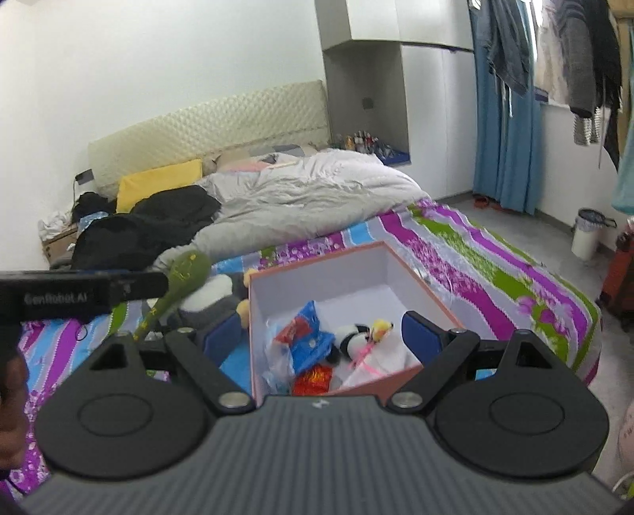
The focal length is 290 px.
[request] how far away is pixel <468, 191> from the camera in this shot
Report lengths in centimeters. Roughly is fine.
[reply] about 230 cm
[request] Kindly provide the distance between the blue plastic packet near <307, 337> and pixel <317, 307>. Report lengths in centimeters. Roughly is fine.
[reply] about 17 cm
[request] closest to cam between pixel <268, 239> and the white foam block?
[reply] I don't see a white foam block.
